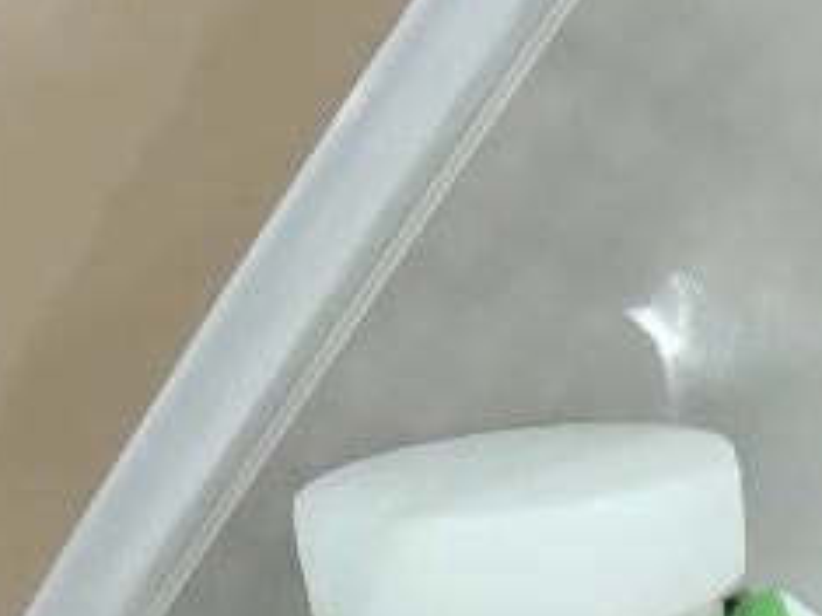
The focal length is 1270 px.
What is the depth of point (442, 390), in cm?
17.7
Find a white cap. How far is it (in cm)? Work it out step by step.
Location: (526, 537)
Edge pixels: (302, 561), (744, 517)
Apparent span = √((744 − 302)² + (561 − 517)²) = 444 px
Actual span ≈ 4.6 cm
Distance from the camera = focal length × actual span ÷ apparent span = 1270 × 4.6 ÷ 444 = 13.2 cm
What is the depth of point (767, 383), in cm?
18.0
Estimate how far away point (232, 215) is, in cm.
17.0
